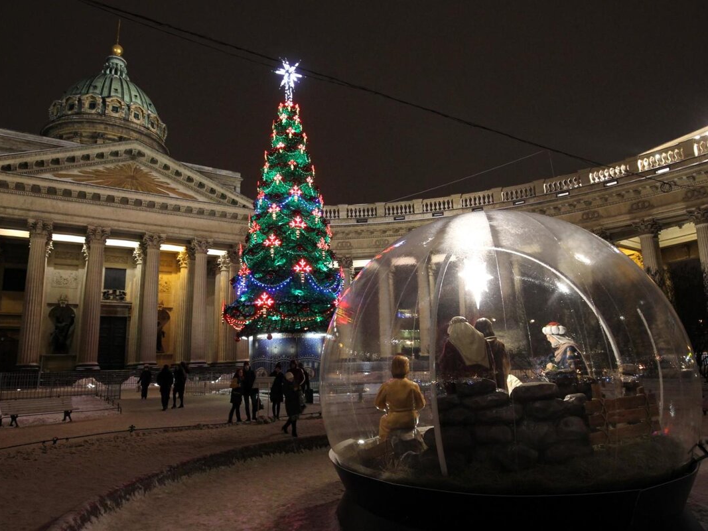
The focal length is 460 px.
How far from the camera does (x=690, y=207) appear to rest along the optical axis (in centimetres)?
2222

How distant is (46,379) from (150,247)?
937cm

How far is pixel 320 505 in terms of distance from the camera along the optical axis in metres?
5.20

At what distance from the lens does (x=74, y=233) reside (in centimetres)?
2752

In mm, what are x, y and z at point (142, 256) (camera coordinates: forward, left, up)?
(29638, 13616, 573)

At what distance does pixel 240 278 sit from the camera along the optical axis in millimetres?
18561

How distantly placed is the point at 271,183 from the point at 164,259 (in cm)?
1863

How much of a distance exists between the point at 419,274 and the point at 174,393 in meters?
12.9

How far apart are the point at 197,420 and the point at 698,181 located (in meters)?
23.9

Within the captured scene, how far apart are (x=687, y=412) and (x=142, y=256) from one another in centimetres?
3046

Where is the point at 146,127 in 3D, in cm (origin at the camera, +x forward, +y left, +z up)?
(5104, 2301, 1524)

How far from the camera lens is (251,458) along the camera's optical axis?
7.69 m

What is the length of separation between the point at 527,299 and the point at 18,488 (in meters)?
6.17

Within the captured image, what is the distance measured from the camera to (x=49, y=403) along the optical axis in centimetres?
1266

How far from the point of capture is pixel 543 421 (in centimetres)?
355

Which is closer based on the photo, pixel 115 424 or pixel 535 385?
pixel 535 385

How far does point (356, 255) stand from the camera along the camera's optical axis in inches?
1205

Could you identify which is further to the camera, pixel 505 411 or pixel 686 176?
pixel 686 176

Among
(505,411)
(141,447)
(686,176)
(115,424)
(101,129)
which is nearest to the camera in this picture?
(505,411)

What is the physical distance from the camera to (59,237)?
2973 centimetres

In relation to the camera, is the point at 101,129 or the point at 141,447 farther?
the point at 101,129

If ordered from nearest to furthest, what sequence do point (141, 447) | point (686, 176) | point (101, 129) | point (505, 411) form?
point (505, 411), point (141, 447), point (686, 176), point (101, 129)

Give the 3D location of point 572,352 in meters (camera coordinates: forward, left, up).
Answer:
(3.97, -1.88, -0.75)
